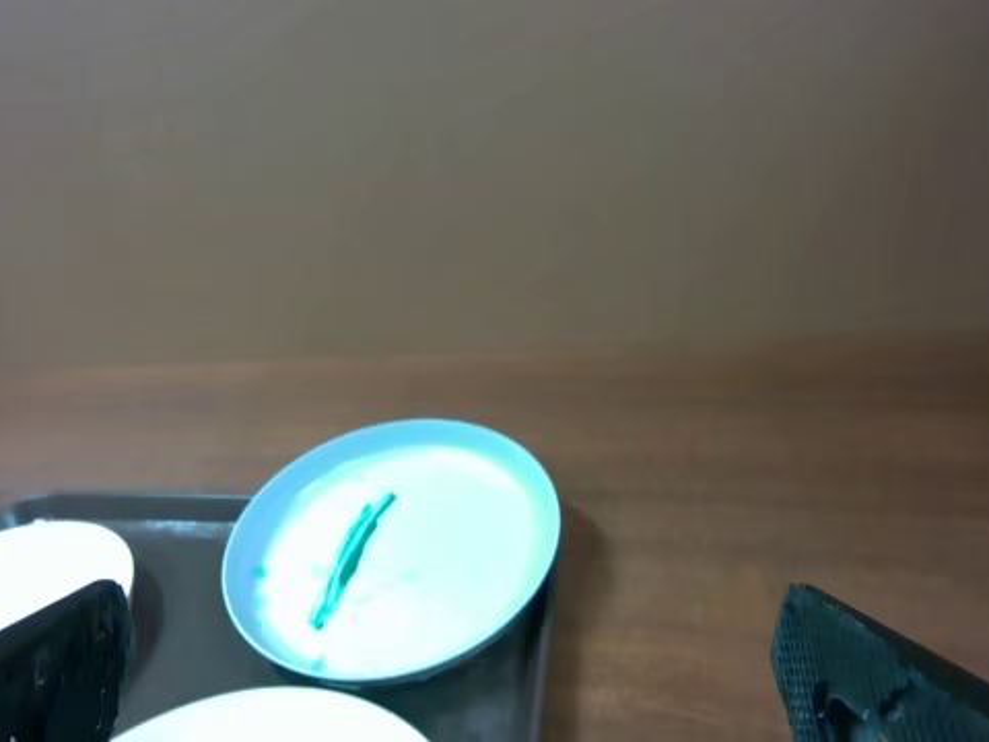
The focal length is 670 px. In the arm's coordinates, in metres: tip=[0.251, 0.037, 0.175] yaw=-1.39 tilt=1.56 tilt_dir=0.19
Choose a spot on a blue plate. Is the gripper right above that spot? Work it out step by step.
Blue plate: pixel (398, 547)
Going straight down, the gripper lands: below the picture
Error right in the picture ≈ -0.056 m
Error up in the picture ≈ 0.225 m
Picture right, in the arm's axes = (cos(yaw), sin(yaw)) = (cos(-1.39), sin(-1.39)) = (0.180, -0.984)
Picture up, in the arm's axes = (-sin(yaw), cos(yaw)) = (0.984, 0.180)
Move = error right × picture right + error up × picture up = -0.056 × (0.180, -0.984) + 0.225 × (0.984, 0.180) = (0.211, 0.096) m
New position = tip + move = (0.251, 0.037) + (0.211, 0.096) = (0.462, 0.133) m
Length of the move = √(0.211² + 0.096²) = 0.232 m
Lined up (within 0.02 m)? 0.232 ≥ 0.02, so no
